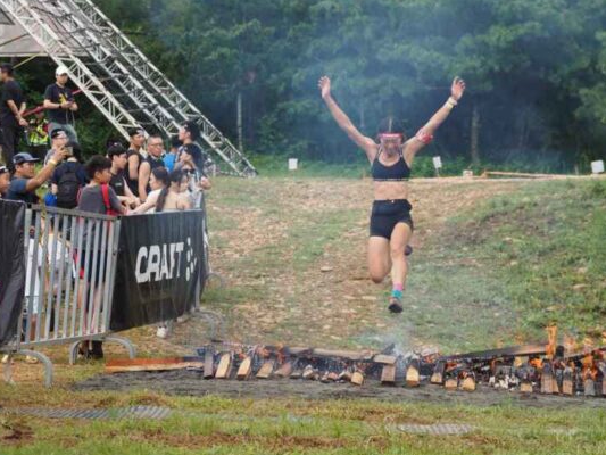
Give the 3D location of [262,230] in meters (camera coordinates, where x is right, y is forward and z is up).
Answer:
(-0.79, 25.50, -0.05)

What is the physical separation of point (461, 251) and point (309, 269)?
9.22 feet

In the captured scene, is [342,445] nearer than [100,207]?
Yes

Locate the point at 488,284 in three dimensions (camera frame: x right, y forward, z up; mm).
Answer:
(3023, 21711, -937)

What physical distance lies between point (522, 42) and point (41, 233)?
26.1 meters

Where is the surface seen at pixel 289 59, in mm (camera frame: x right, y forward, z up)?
(-381, 37057, 4676)

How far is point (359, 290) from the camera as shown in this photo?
21.4 metres

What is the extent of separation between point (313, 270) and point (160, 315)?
766 centimetres

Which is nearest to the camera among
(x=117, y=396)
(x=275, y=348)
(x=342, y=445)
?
(x=342, y=445)

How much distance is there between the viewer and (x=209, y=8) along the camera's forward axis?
3748 centimetres

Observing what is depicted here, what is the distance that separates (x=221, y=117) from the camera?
1580 inches

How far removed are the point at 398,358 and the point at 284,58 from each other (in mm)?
24294

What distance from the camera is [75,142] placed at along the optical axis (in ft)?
58.3

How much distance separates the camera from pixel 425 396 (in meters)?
11.9

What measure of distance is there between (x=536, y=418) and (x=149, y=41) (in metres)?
31.7

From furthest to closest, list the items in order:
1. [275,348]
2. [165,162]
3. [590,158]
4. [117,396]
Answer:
1. [590,158]
2. [165,162]
3. [275,348]
4. [117,396]

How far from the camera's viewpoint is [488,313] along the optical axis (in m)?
20.3

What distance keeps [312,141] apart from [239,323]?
792 inches

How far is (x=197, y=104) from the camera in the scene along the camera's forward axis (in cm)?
3938

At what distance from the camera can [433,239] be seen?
2444 cm

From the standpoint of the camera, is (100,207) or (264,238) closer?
(100,207)

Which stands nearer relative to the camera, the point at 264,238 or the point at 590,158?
the point at 264,238

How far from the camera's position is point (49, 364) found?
38.2 feet
